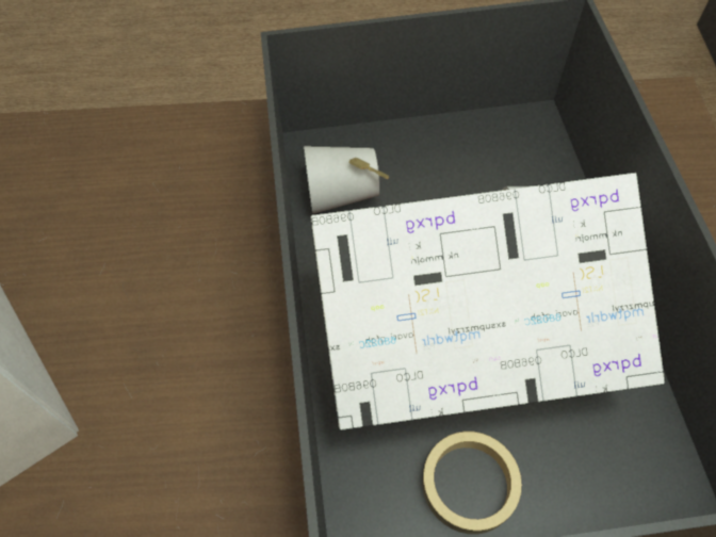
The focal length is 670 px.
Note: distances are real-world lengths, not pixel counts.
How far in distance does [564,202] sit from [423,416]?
0.755 ft

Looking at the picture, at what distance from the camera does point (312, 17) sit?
199.9 centimetres

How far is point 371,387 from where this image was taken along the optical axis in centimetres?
59.8

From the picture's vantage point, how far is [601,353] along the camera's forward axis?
60.9cm

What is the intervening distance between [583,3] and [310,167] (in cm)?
38.7

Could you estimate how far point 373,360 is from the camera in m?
0.60

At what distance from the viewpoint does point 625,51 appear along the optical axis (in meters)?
1.90

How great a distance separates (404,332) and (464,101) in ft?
1.48

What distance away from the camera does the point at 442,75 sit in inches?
34.70

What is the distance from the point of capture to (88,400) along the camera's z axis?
73.5 cm

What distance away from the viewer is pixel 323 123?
925mm

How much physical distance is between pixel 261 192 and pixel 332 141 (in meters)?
0.13

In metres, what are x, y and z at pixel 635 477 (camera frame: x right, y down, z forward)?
(0.280, 0.211, 0.680)

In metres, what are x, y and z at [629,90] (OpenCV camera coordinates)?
(0.295, -0.195, 0.735)

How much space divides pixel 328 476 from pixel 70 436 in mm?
279

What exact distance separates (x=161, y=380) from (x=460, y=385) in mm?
345

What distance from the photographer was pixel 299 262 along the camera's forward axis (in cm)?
81.9

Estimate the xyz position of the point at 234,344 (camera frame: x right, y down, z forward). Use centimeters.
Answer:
(-14.2, 8.8, 76.7)
